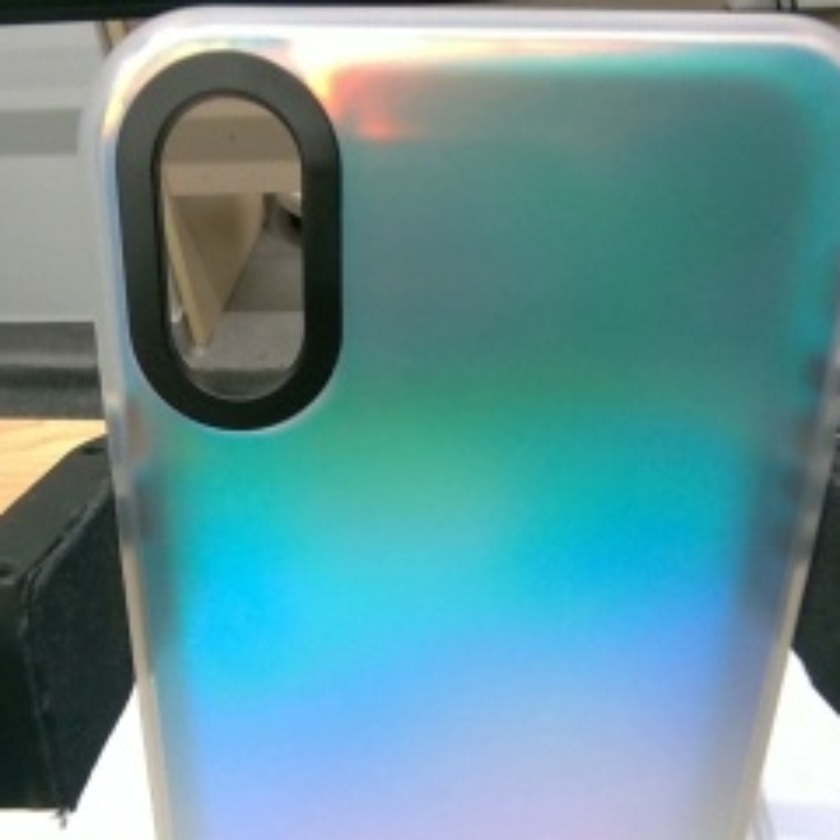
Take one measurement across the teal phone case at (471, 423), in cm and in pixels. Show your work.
Real size ≈ 6.8 cm
Edge pixels: (110, 423), (834, 423)
Apparent size = 834 - 110 = 724 px
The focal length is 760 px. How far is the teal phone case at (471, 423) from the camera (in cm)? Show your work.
Depth = focal length * real size / apparent size = 760 * 6.8 / 724 = 7.1 cm
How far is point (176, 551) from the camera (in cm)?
7.5
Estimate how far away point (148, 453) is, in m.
0.07
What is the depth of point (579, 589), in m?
0.08
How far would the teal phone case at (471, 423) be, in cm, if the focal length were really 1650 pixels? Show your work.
Depth = focal length * real size / apparent size = 1650 * 6.8 / 724 = 15.5 cm
